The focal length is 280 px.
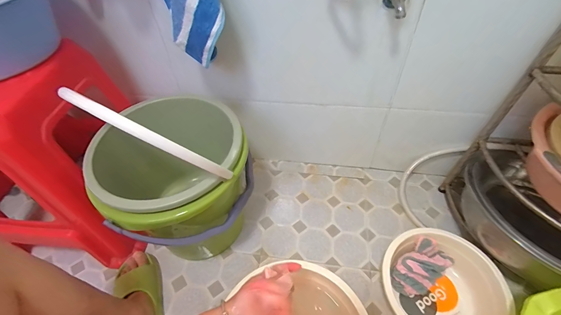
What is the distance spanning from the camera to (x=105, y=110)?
1.318 feet

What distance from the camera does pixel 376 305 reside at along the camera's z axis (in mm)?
685

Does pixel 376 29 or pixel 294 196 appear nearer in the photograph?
pixel 376 29

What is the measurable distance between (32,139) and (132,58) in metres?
0.431

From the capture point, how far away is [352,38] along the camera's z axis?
2.064 feet

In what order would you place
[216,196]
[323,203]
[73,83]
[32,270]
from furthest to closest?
[323,203] > [73,83] > [216,196] > [32,270]

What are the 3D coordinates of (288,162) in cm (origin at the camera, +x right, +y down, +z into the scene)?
(2.7, 1.8, 97.7)

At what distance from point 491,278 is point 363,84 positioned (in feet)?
1.745

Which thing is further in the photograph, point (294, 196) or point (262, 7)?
point (294, 196)

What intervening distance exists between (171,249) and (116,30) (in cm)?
60.8

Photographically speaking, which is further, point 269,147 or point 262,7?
point 269,147

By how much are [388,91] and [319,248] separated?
0.461 metres

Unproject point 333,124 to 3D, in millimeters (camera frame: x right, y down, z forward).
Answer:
(160, -100, 844)

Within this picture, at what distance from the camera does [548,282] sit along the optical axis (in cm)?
59.3

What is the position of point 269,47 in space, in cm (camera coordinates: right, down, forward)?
(-2.8, -27.8, 70.4)

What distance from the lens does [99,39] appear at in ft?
2.424

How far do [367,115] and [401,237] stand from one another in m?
0.337

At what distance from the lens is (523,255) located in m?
0.592

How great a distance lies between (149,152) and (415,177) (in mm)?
817

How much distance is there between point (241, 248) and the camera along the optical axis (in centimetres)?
78.7

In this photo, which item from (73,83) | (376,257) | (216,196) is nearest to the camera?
(216,196)

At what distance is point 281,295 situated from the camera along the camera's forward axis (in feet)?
1.129

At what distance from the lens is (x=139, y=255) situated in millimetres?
726
